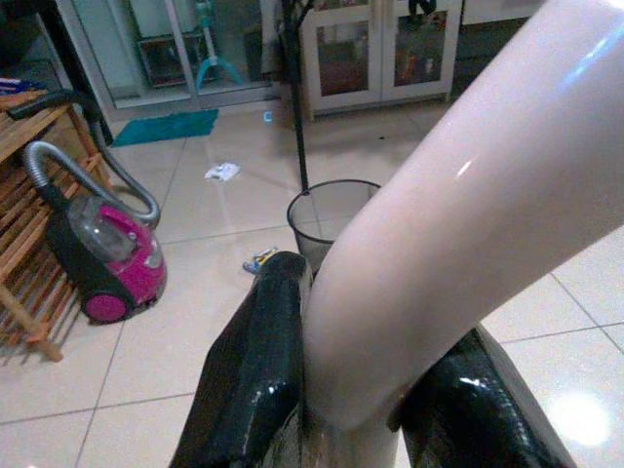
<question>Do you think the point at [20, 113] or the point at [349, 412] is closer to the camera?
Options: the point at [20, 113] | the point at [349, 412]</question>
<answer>the point at [349, 412]</answer>
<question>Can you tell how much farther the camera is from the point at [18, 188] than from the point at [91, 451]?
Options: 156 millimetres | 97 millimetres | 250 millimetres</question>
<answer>250 millimetres</answer>
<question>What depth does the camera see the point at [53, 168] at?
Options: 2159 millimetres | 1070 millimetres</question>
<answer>1070 millimetres</answer>
